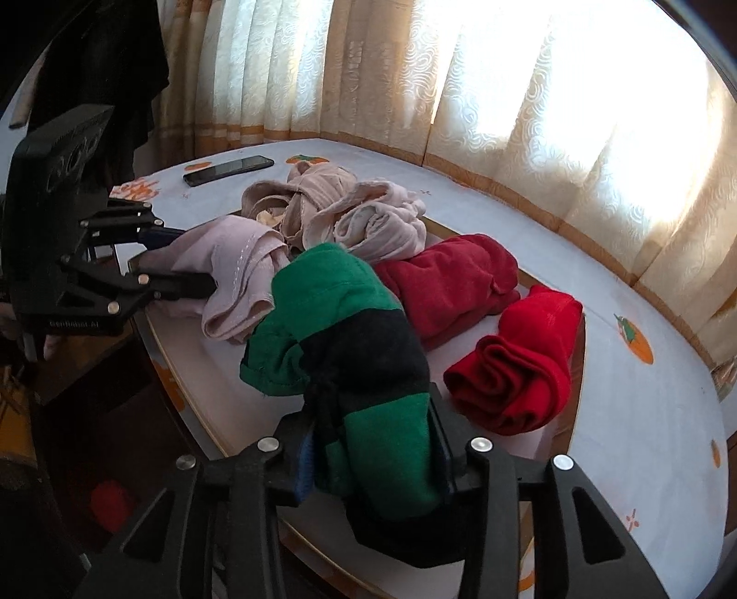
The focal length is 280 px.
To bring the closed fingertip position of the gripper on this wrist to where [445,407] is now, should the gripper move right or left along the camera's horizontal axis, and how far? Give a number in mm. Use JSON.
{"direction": "right", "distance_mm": 24}

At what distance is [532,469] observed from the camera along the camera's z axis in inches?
2.58

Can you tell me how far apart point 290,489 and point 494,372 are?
0.345ft

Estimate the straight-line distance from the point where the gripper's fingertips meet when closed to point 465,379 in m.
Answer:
0.05

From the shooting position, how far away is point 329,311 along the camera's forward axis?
0.300 ft

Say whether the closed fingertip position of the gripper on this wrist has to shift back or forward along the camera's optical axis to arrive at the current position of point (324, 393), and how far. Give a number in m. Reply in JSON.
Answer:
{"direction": "back", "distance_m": 0.041}

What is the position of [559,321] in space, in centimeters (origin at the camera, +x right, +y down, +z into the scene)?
(12.3, 0.3, 15.4)

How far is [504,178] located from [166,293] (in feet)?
1.79

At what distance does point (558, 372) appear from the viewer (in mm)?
120

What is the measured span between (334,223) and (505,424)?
5.80 inches

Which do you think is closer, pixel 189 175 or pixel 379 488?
pixel 379 488

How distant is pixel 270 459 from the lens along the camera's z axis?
68mm

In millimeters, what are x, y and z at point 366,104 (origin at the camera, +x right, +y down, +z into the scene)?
(-9, -492, 521)

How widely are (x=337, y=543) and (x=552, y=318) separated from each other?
0.566 feet

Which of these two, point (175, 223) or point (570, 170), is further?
point (570, 170)

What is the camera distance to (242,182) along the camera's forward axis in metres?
0.36

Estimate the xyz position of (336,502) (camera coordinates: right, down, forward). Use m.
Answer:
(-0.016, 0.085, 0.109)

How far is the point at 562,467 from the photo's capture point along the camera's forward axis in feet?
0.19

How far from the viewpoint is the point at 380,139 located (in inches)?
22.33

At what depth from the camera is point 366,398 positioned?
0.09 metres

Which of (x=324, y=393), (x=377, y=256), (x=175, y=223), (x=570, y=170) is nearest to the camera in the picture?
(x=324, y=393)

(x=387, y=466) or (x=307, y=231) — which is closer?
(x=387, y=466)

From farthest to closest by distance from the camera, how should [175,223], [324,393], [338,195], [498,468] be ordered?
[175,223]
[338,195]
[324,393]
[498,468]

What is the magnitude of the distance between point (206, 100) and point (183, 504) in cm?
142.7

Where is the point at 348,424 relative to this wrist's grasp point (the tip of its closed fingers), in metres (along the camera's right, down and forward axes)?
(-0.008, -0.003, -0.047)

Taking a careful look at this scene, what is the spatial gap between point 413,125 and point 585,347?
54.5 cm

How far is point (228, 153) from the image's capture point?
49.1 cm
